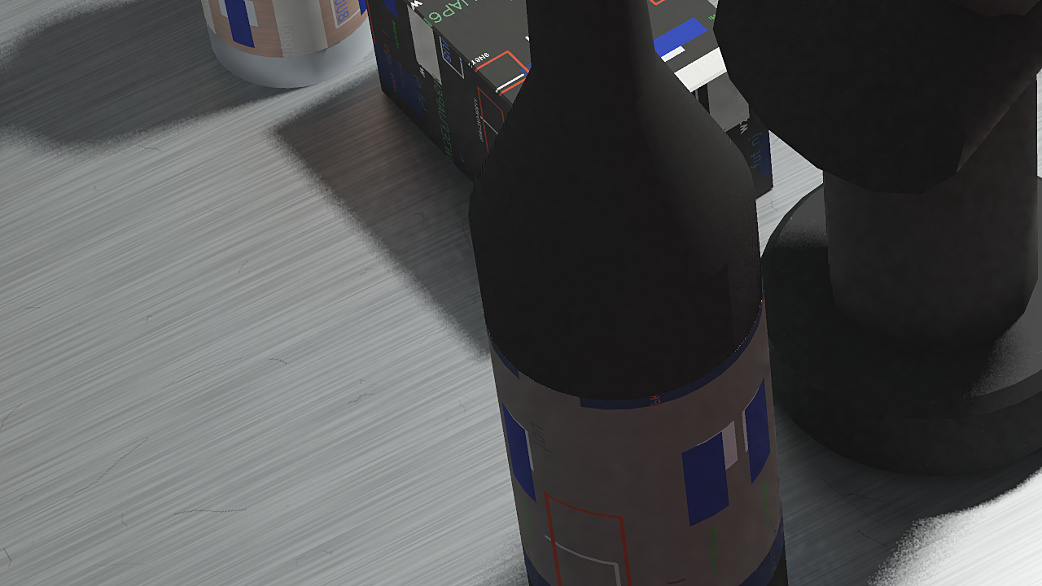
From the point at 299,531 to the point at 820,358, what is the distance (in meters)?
0.168

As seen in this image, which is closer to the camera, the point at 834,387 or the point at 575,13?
the point at 575,13

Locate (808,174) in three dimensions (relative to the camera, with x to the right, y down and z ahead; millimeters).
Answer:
(94, -39, 1317)

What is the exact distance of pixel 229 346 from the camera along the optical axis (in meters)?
1.293

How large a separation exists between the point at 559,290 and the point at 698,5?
25.9 centimetres

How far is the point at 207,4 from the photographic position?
1356 mm

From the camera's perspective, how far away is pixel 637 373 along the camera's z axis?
1.061 m

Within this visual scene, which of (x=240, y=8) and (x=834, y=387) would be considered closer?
(x=834, y=387)

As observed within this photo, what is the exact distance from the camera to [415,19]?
50.97 inches

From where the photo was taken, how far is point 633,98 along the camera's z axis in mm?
1018

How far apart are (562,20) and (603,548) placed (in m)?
0.187

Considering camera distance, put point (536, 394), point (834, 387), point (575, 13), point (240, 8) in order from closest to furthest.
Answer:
1. point (575, 13)
2. point (536, 394)
3. point (834, 387)
4. point (240, 8)

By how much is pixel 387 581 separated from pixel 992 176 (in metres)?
0.222

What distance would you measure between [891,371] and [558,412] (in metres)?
0.169

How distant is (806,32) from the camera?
1.114 metres

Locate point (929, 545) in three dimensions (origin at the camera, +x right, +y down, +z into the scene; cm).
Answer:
(12.3, 7.6, 121.4)

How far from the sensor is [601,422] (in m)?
1.077

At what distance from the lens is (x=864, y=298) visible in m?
1.211

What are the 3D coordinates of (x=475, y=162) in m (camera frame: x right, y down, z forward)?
(-0.015, -0.043, 1.315)

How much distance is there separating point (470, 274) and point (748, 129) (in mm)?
101

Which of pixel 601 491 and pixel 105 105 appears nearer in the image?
pixel 601 491

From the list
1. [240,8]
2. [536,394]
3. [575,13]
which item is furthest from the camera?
[240,8]

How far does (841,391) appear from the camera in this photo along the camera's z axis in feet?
3.982
